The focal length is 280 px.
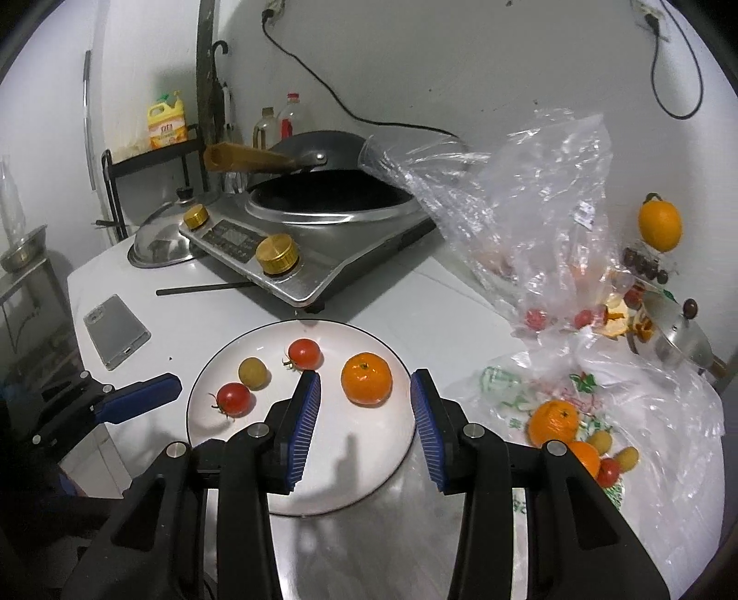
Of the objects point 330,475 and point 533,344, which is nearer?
point 330,475

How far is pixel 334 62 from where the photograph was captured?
53.3 cm

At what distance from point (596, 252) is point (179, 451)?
400mm

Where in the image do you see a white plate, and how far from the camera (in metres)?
(377, 443), 0.190 metres

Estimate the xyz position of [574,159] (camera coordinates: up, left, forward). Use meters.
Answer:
(0.158, -0.232, 0.222)

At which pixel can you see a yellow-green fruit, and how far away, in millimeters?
[252, 373], 218 millimeters

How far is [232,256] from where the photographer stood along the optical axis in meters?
0.300

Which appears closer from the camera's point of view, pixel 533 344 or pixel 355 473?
pixel 355 473

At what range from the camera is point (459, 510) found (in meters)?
0.149

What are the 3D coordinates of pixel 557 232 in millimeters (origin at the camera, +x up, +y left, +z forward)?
(80, -220, 264)

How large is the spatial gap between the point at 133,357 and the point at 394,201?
392 millimetres

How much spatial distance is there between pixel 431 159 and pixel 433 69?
27.2cm

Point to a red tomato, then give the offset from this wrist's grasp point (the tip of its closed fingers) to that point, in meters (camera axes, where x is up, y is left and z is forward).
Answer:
(305,352), offset (-0.007, 0.052, 0.109)

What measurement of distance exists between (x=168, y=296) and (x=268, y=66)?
0.769m

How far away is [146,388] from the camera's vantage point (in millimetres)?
121

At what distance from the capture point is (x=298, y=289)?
0.810 feet

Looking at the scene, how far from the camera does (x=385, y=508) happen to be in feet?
0.504

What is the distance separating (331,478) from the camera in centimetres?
16.8

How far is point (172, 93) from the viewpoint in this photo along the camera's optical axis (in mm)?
614
